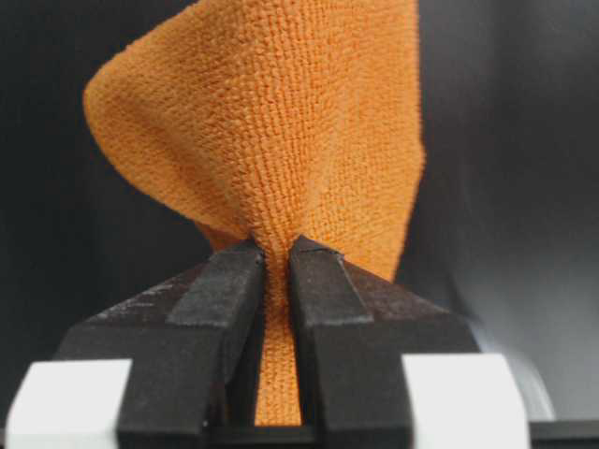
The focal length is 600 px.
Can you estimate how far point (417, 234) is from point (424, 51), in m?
0.089 meters

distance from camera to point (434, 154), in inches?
11.5 inches

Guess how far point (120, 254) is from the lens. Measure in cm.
33.1 centimeters

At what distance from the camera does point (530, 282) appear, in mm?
295 millimeters

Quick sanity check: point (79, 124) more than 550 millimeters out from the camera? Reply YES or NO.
NO

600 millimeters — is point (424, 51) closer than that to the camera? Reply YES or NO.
YES

